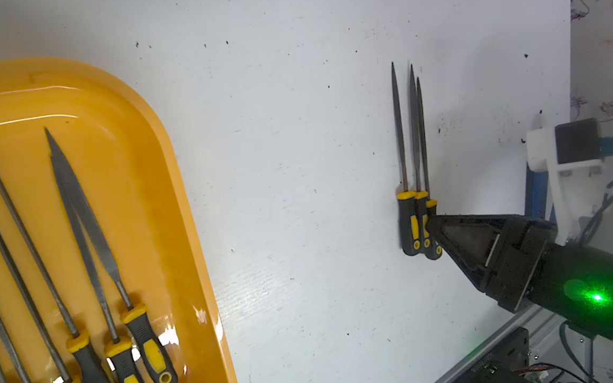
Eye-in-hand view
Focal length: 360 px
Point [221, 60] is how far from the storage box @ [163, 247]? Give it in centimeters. about 13.1 centimeters
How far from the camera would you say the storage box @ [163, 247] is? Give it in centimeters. about 23.6 centimeters
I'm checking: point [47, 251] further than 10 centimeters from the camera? yep
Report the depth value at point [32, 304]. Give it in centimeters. about 19.6 centimeters
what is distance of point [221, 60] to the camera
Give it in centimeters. about 25.7 centimeters
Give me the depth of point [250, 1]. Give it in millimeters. about 266 millimeters
